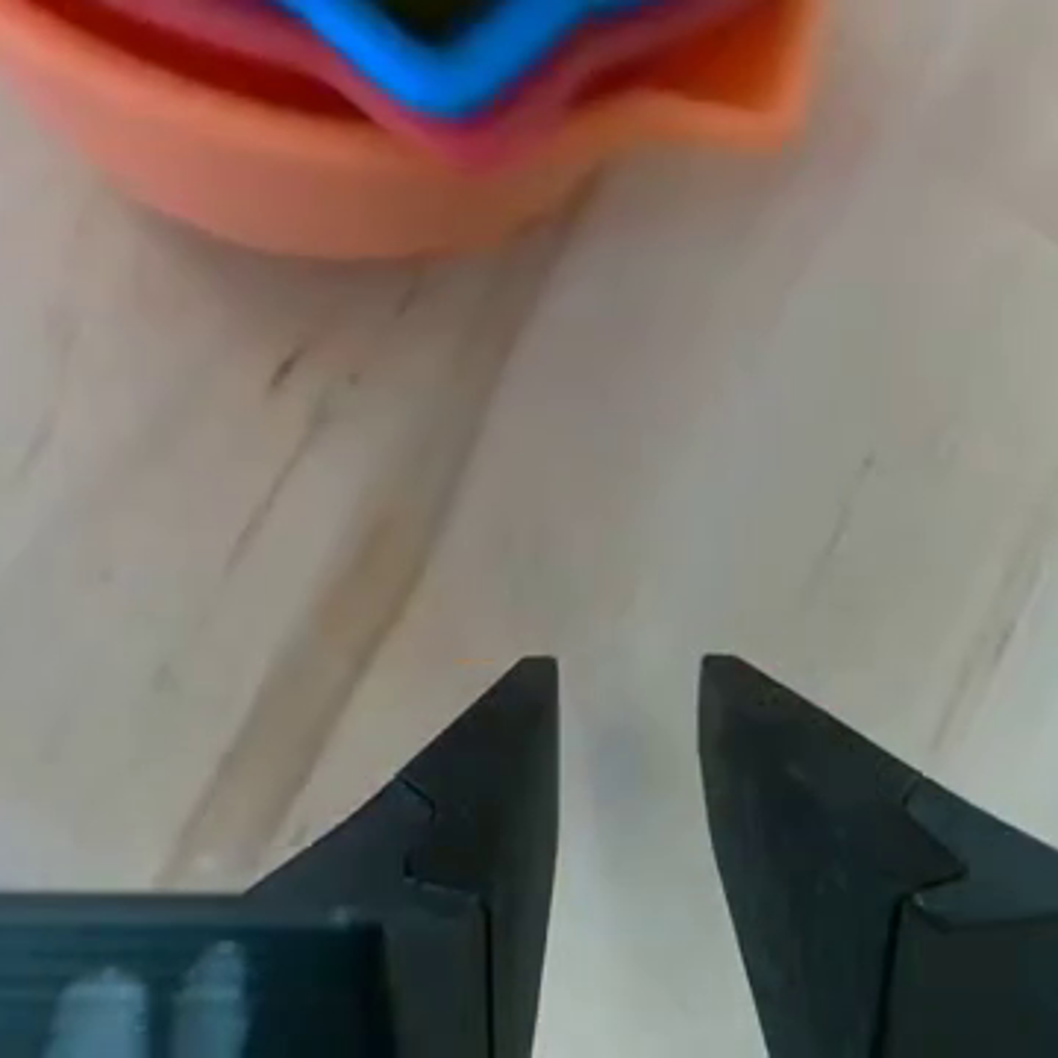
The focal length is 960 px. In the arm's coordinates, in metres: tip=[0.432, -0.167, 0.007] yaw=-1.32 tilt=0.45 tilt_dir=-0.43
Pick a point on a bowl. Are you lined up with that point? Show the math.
Bowl: at (230, 142)
Spot straight below the gripper: (599, 685)
Offset right in the picture ~ -0.044 m
Offset up in the picture ~ 0.057 m
Picture right, in the arm's axes = (cos(yaw), sin(yaw)) = (cos(-1.32), sin(-1.32)) = (0.248, -0.969)
Picture up, in the arm's axes = (-sin(yaw), cos(yaw)) = (0.969, 0.248)
Move = offset right * picture right + offset up * picture up = -0.044 * (0.248, -0.969) + 0.057 * (0.969, 0.248) = (0.044, 0.057) m
New position = tip + move = (0.432, -0.167) + (0.044, 0.057) = (0.476, -0.110) m
Distance to move = sqrt(0.044**2 + 0.057**2) = 0.072 m
Lined up (within 0.02 m)? 0.072 >= 0.02, so no
